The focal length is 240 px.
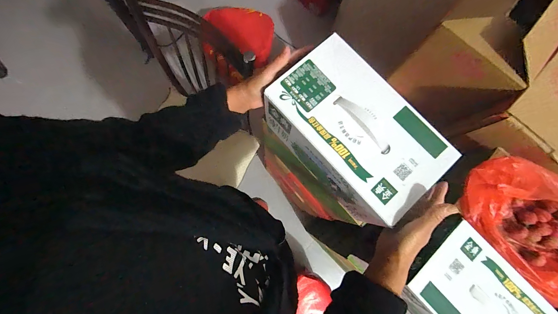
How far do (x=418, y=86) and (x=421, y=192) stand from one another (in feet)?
1.60

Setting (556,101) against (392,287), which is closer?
(392,287)

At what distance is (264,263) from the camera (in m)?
0.33

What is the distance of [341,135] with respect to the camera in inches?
14.57

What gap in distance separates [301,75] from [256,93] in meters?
0.08

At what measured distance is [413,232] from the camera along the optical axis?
12.87 inches

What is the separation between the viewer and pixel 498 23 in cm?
50.2

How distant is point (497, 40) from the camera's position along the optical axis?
1.704 feet

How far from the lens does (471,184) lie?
17.98 inches

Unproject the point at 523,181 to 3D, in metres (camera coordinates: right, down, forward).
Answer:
(0.435, 0.042, 0.425)

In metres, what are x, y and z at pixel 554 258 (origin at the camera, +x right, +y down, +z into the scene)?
(0.599, 0.220, 0.518)

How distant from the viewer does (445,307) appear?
0.40 m

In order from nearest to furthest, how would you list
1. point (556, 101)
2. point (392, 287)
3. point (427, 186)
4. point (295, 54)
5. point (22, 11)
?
1. point (392, 287)
2. point (427, 186)
3. point (295, 54)
4. point (556, 101)
5. point (22, 11)

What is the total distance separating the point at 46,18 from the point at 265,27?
4.626 ft

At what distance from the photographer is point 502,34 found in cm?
50.9

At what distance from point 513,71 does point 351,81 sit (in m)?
0.43

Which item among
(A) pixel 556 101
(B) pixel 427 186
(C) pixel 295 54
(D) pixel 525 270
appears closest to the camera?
(B) pixel 427 186

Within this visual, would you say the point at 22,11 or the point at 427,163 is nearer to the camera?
the point at 427,163

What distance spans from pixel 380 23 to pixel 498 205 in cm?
85.8

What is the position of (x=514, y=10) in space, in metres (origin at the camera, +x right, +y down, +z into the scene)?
(0.475, -0.296, 0.481)

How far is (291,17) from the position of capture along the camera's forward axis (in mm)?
1787

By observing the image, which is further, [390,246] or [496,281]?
[496,281]

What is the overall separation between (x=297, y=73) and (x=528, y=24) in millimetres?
510
